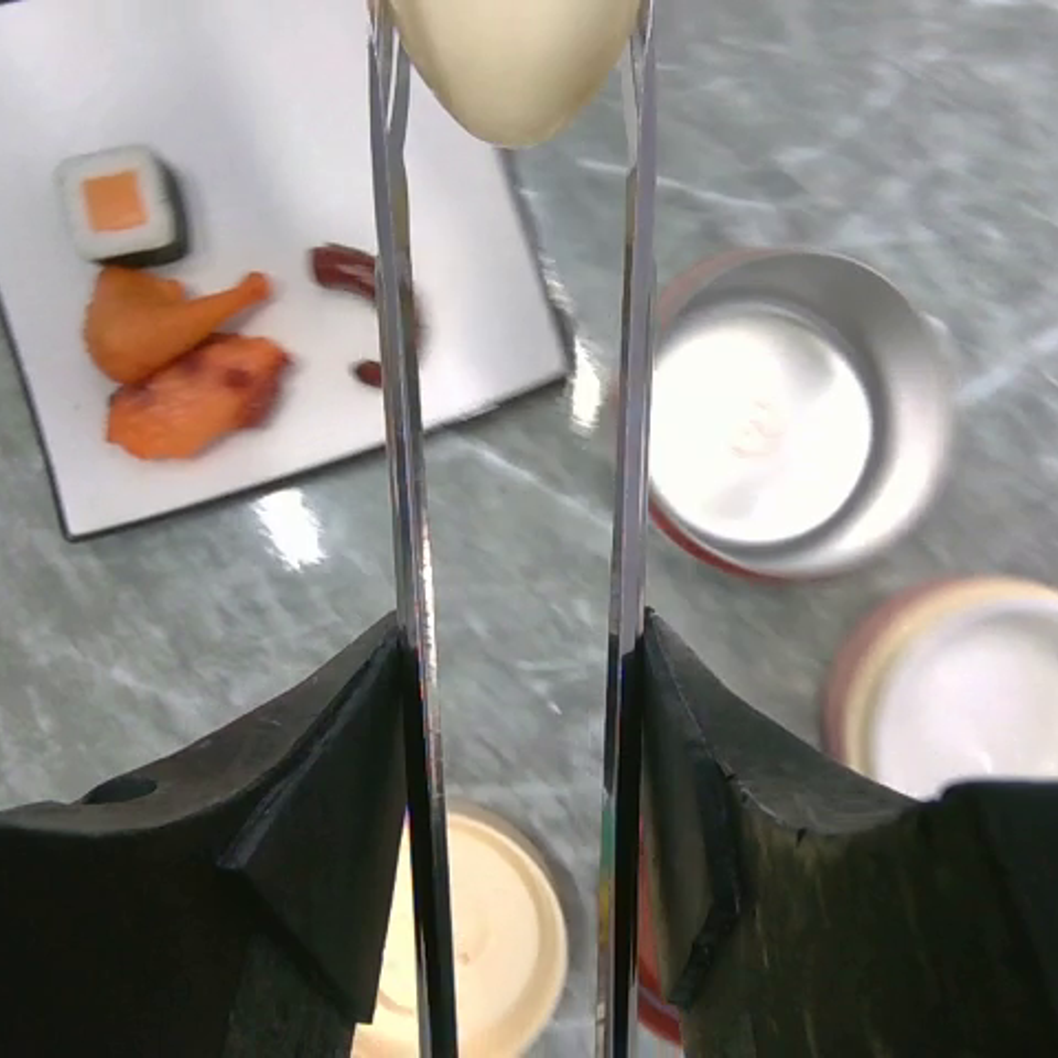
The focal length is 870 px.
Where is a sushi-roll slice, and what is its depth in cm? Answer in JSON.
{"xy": [124, 203], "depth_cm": 33.2}
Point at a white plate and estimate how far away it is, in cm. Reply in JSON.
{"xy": [241, 89], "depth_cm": 34.9}
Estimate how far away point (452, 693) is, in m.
0.37
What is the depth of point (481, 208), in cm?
34.6
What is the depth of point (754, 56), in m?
0.36
